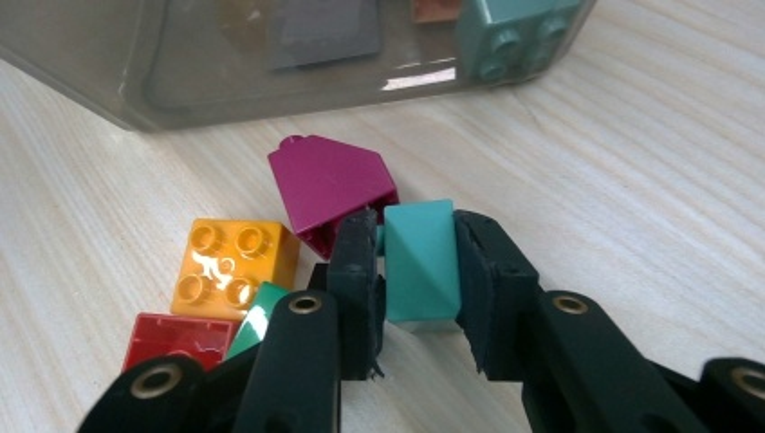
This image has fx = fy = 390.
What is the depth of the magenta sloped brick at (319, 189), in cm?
11.1
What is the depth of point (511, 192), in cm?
13.8
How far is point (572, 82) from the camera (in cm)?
15.1
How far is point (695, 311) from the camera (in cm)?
11.7
